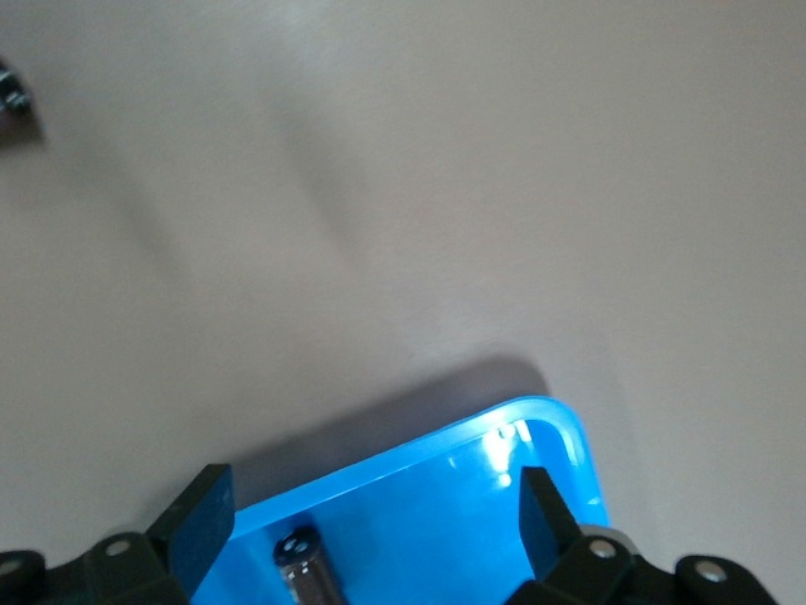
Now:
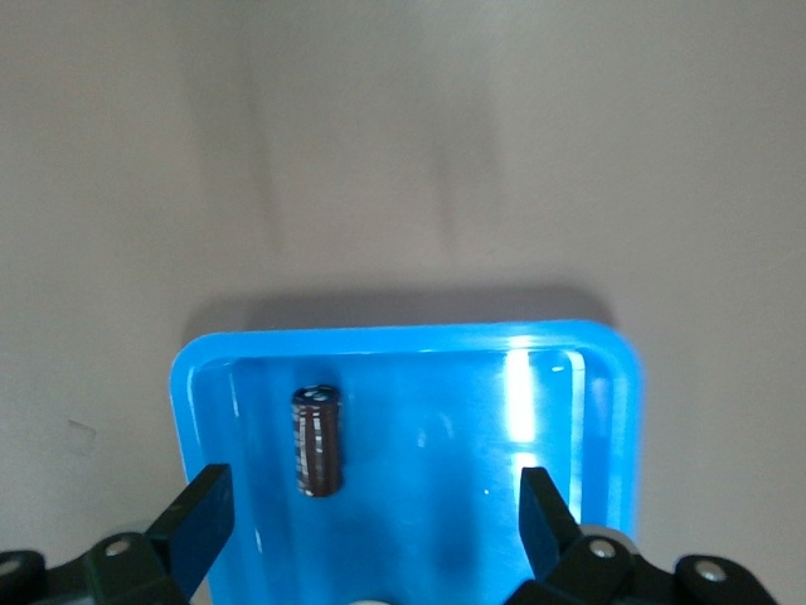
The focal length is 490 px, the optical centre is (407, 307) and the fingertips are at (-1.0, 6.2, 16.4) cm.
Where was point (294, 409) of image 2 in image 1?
[280, 571]
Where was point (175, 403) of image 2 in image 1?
out of view
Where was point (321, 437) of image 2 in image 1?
[316, 584]
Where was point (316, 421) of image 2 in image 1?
[306, 573]
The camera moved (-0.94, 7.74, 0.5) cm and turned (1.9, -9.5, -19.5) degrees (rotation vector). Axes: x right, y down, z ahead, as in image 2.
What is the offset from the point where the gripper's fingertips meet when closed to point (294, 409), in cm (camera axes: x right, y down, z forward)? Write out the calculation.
Same point in image 1: (280, 571)
Lens distortion: small
Without the rotation = (280, 571) rotated by (-1.9, 9.5, 19.5) degrees = (281, 537)
Shift in y = 537 - 409 = 128 px
Pixels from centre = 537 - 307 = 230 px
Depth = (focal length · move down - pixels from centre · move ahead) / shift = (490 · 7.74 - 230 · 0.5) / 128 = (3792.6 - 115) / 128 = 3677.6 / 128 = 28.7 cm
Right of the camera = (x - centre x) · depth / focal length = (294 - 407) · 28.7 / 490 = -6.6 cm
Down from the camera = (y - centre y) · depth / focal length = (409 - 307) · 28.7 / 490 = 6.0 cm
From the fingertips = (right, down, depth) - fingertips = (-6.6, 6.0, 28.7) - (-1.0, 6.2, 16.4) = (-5.6, -0.2, 12.3) cm
Would closing now pinch that exact spot? no
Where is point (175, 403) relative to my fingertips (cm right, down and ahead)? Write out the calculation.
Same point in image 1: out of view, so can't triangulate
Estimated depth ≈ 28.3 cm
Right of the camera = (x - centre x) · depth / focal length = (175 - 407) · 28.3 / 490 = -13.4 cm
Down from the camera = (y - centre y) · depth / focal length = (403 - 307) · 28.3 / 490 = 5.5 cm
From the fingertips = (right, down, depth) - fingertips = (-13.4, 5.5, 28.3) - (-1.0, 6.2, 16.4) = (-12.4, -0.7, 11.9) cm
Would closing now pinch that exact spot? no
